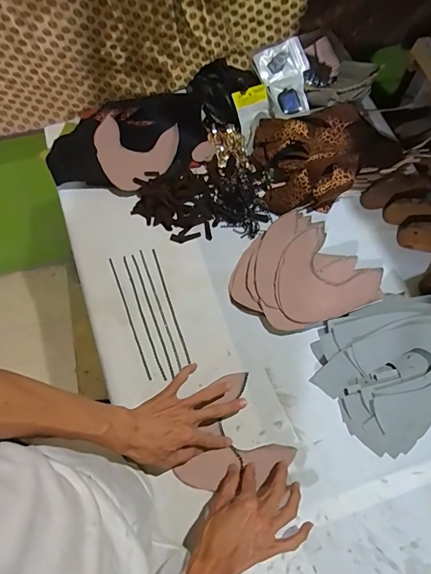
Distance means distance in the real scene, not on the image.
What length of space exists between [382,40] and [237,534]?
112.4 cm

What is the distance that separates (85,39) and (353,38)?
636 millimetres

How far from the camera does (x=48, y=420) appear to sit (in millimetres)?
403

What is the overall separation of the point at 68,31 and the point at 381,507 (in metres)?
1.013

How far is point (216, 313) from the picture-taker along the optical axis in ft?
2.208

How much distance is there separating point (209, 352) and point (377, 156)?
0.496m

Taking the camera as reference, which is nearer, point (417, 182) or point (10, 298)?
point (417, 182)

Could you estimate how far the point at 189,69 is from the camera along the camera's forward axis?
0.912m

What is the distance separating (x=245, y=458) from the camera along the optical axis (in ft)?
1.916

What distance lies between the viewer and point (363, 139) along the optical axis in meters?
0.738

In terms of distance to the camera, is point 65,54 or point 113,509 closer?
point 113,509

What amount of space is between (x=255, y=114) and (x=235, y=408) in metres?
0.557

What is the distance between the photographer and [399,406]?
564 millimetres

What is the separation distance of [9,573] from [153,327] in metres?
0.445

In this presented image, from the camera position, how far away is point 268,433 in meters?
0.603

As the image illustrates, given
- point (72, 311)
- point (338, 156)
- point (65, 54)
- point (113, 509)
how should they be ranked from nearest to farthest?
point (113, 509), point (338, 156), point (65, 54), point (72, 311)

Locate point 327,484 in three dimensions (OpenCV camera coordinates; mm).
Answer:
(167, 293, 572)

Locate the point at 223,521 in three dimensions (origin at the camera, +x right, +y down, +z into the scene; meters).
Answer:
(0.010, 0.293, 0.481)

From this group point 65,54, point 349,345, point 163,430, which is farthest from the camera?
point 65,54

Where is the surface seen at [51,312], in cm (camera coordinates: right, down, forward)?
(-65.3, 10.2, 153.4)

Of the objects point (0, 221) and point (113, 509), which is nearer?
point (113, 509)

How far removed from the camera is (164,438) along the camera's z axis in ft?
1.683

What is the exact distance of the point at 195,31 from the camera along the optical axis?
83.6 centimetres
